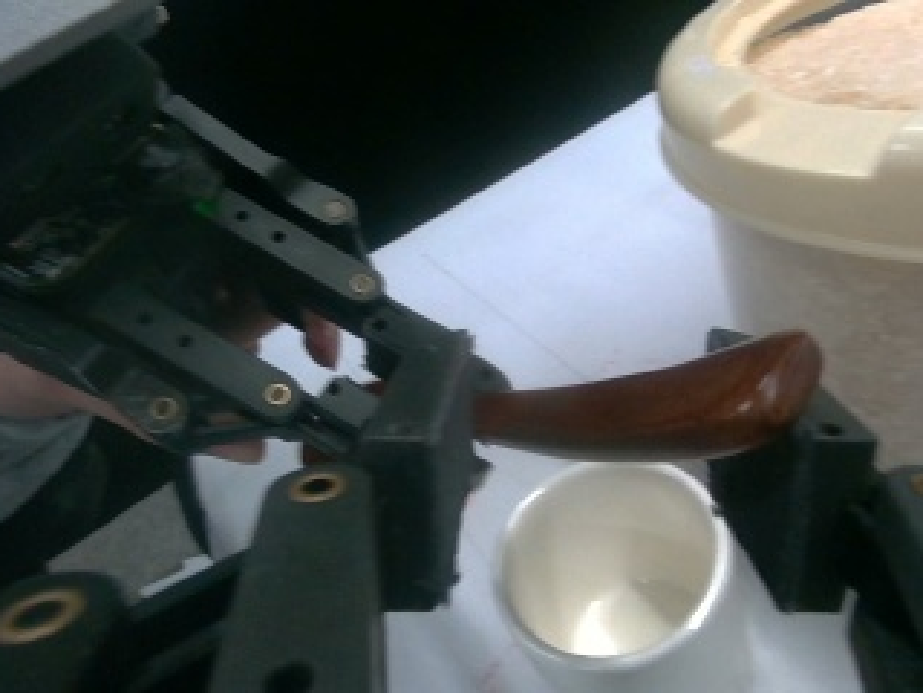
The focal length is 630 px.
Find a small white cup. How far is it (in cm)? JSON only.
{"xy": [621, 590], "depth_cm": 21.7}
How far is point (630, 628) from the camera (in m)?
0.211
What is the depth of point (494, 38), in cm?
104.5
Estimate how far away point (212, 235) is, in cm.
15.4
